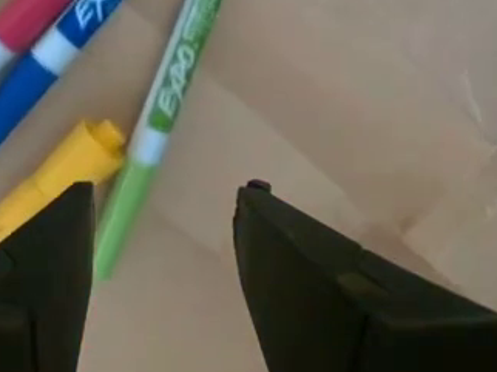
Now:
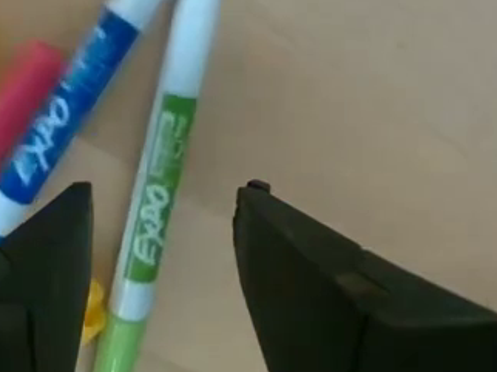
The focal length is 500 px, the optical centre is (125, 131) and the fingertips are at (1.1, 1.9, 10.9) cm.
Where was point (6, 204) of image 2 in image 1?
[62, 44]
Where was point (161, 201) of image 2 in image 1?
[188, 61]
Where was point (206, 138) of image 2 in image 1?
[231, 14]
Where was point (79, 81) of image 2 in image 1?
out of view
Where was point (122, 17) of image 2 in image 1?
out of view
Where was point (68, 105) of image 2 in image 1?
out of view
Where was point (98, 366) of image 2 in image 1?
[109, 205]
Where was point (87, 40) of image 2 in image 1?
out of view
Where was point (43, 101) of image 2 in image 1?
out of view
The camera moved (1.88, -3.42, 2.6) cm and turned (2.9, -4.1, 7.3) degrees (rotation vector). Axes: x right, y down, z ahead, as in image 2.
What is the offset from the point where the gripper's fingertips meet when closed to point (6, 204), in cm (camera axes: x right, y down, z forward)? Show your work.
Same point in image 1: (62, 44)
Lens distortion: small
Without the rotation = (62, 44) rotated by (-2.9, 4.1, -7.3) degrees = (90, 77)
Shift in y = 77 - 204 = -127 px
Pixels from centre = 77 - 131 = -54 px
Depth = (focal length · move down - pixels from centre · move ahead) / shift = (500 · (-3.42) - (-54) · 2.6) / (-127) = (-1710 - (-140.4)) / (-127) = -1569.6 / (-127) = 12.4 cm
Right of the camera = (x - centre x) · depth / focal length = (6 - 125) · 12.4 / 500 = -3.0 cm
Down from the camera = (y - centre y) · depth / focal length = (204 - 131) · 12.4 / 500 = 1.8 cm
From the fingertips = (right, down, depth) - fingertips = (-3.0, 1.8, 12.4) - (1.1, 1.9, 10.9) = (-4.1, -0.1, 1.5) cm
If I closed now, would that point be between the fingertips? maybe
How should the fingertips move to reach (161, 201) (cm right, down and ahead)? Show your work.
Same point in image 1: (188, 61)
Lens distortion: small
Without the rotation = (188, 61) rotated by (-2.9, 4.1, -7.3) degrees = (216, 76)
Shift in y = 76 - 201 = -125 px
Pixels from centre = 76 - 131 = -55 px
Depth = (focal length · move down - pixels from centre · move ahead) / shift = (500 · (-3.42) - (-55) · 2.6) / (-125) = (-1710 - (-143)) / (-125) = -1567 / (-125) = 12.5 cm
Right of the camera = (x - centre x) · depth / focal length = (161 - 125) · 12.5 / 500 = 0.9 cm
Down from the camera = (y - centre y) · depth / focal length = (201 - 131) · 12.5 / 500 = 1.8 cm
From the fingertips = (right, down, depth) - fingertips = (0.9, 1.8, 12.5) - (1.1, 1.9, 10.9) = (-0.2, -0.1, 1.6) cm
If I closed now, would that point be between the fingertips? no
